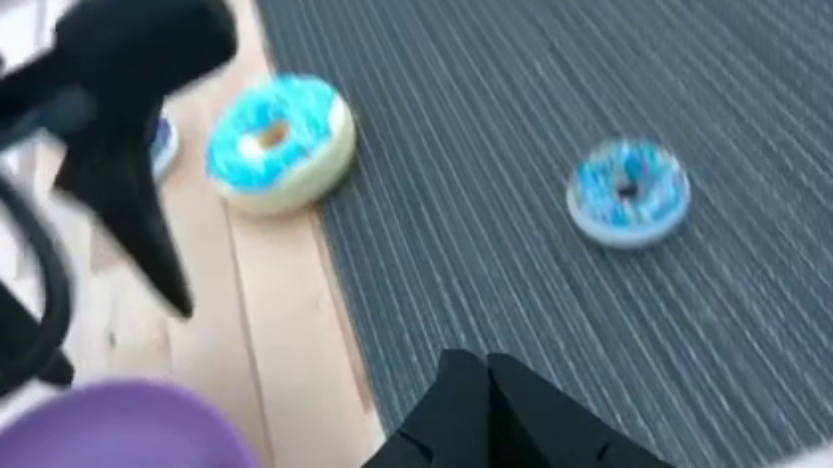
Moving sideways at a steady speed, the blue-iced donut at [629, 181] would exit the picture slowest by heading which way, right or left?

Left

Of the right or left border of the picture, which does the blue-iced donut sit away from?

Left

